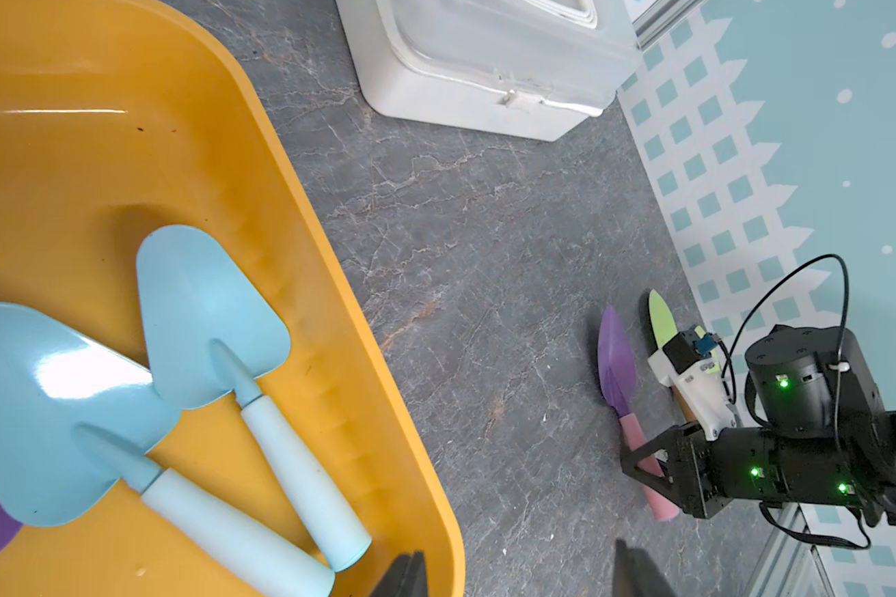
**If the camera image were flipped horizontally, on which side of the pale-blue plastic shovel at <53, 412> would the purple shovel at <618, 370> appear, left or right?
[A] left
[B] right**
A

**If a sheet were pulled sideways across the picture so it covered the purple shovel at <618, 370> before the pale-blue plastic shovel at <53, 412>, which side would it come from, left or right?
[A] left
[B] right**
B

